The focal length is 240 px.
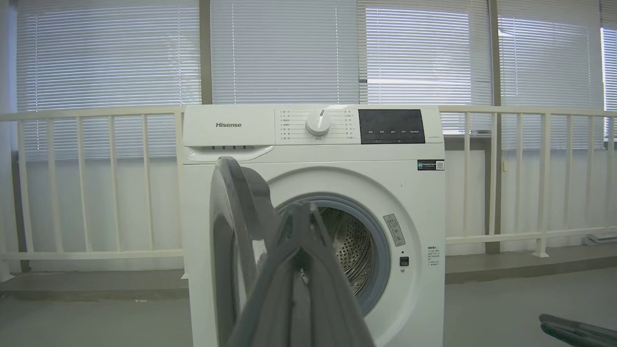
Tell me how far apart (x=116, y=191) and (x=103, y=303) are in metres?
0.56

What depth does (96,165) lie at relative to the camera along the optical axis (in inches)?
47.08

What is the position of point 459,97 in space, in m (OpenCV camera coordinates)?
(0.843, -0.429, 1.336)

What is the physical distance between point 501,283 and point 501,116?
864mm

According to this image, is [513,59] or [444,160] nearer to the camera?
[444,160]

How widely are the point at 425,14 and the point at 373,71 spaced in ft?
1.43

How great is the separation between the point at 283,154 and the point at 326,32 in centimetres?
106.8

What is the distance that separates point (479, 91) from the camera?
1.34 m

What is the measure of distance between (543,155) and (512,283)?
0.69 meters

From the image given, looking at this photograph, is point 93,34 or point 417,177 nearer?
point 417,177

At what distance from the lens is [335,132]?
0.52 m

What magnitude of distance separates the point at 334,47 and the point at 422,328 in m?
1.27

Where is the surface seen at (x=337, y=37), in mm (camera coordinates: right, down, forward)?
(157, -734, 1280)

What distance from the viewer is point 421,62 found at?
1310 mm

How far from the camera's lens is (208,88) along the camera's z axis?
1244 mm

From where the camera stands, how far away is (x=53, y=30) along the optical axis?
3.808ft

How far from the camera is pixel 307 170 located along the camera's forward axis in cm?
51.6

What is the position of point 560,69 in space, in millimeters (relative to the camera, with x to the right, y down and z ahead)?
(1452, -595, 1309)

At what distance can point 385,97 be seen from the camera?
4.324 ft

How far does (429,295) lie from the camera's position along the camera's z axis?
54.3 centimetres

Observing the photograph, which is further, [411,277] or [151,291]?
[151,291]
